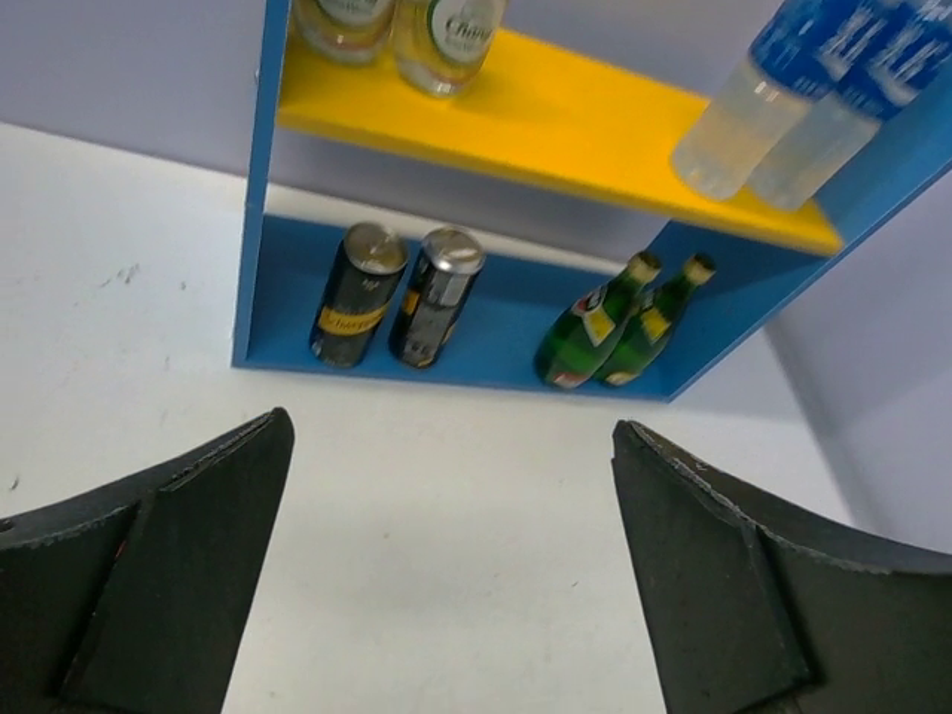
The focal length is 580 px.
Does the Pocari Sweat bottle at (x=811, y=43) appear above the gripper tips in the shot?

yes

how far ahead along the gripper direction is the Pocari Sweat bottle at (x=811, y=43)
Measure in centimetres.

32.4

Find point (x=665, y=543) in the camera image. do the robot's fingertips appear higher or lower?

higher

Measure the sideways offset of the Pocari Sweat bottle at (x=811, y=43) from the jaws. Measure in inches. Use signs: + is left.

-8.8

